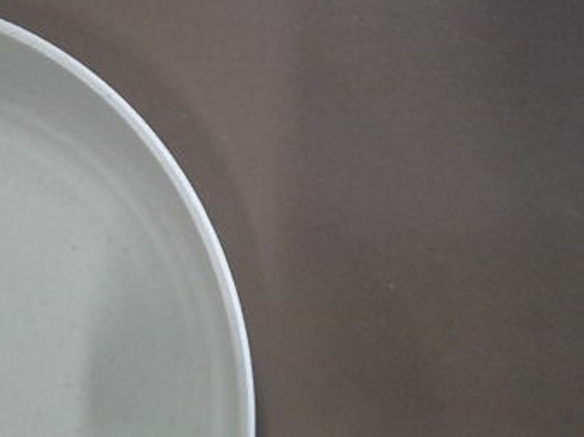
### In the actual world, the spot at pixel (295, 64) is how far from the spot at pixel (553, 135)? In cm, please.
7 cm

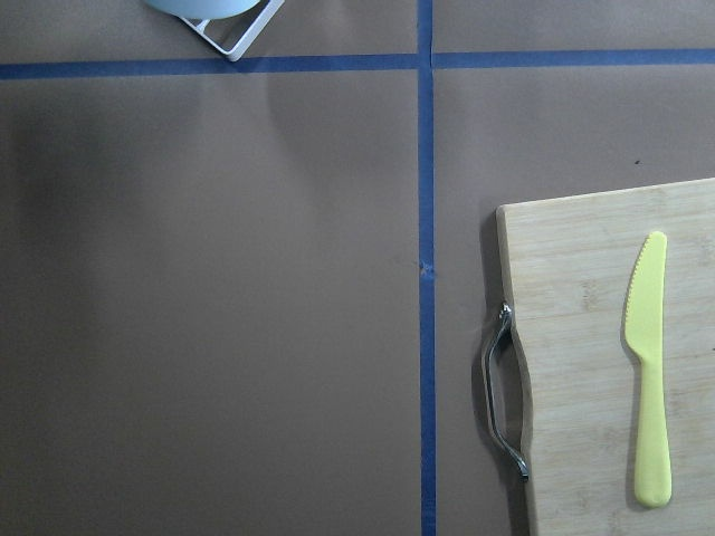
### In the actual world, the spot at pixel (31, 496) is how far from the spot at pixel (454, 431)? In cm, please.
28 cm

